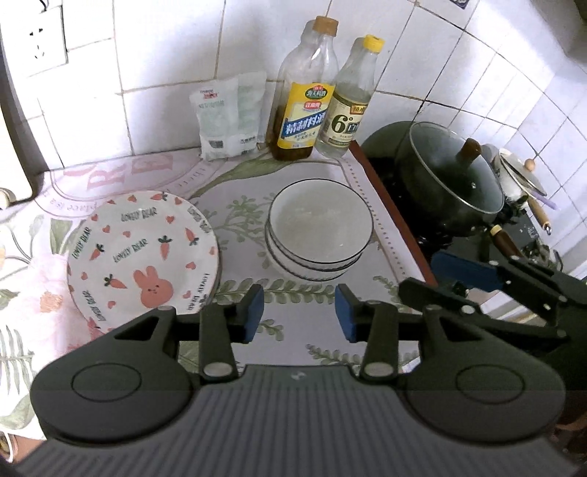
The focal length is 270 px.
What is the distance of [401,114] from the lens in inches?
22.10

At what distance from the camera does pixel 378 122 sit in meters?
0.56

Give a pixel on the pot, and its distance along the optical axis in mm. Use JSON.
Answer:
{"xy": [449, 184], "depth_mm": 433}

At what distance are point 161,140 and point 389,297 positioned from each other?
0.45m

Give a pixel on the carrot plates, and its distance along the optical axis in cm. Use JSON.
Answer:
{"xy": [143, 253], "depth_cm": 31.2}

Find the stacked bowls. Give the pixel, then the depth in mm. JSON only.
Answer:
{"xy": [318, 235], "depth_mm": 313}

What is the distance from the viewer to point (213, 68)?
1.125ft

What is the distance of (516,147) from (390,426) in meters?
1.17

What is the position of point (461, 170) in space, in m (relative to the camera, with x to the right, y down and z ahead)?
(0.305, -0.118, 0.455)

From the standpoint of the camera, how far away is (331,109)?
449 mm

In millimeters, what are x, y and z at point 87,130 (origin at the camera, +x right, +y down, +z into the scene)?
(-343, -164, 327)

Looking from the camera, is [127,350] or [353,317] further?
[353,317]

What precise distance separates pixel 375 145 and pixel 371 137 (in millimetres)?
36

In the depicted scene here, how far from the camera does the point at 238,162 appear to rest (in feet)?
1.49

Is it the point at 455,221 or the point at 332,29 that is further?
the point at 455,221

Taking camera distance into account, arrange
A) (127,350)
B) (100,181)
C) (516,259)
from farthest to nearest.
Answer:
(100,181)
(516,259)
(127,350)

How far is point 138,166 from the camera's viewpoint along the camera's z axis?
1.327 feet

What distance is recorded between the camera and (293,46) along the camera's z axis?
355mm

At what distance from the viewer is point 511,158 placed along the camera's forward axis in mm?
670

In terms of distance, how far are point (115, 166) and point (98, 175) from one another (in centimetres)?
3.5
